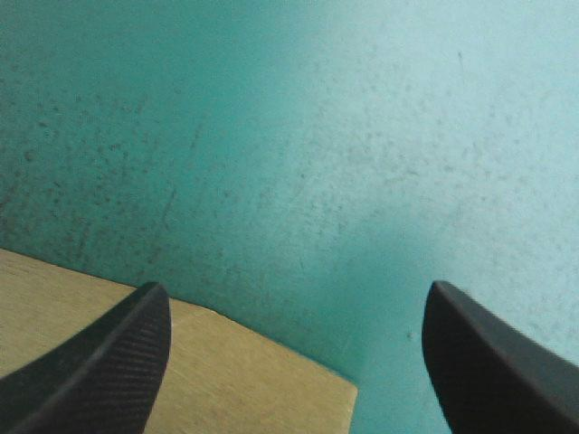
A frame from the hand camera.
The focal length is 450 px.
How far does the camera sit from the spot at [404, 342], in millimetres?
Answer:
262 millimetres.
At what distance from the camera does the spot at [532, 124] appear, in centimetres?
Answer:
25.5 centimetres.
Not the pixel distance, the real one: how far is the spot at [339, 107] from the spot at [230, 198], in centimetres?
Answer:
9.1 centimetres.
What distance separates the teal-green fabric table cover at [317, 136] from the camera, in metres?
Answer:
0.282 metres.
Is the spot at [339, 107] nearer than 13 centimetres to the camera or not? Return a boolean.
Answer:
False
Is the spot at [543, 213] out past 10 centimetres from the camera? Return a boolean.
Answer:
True
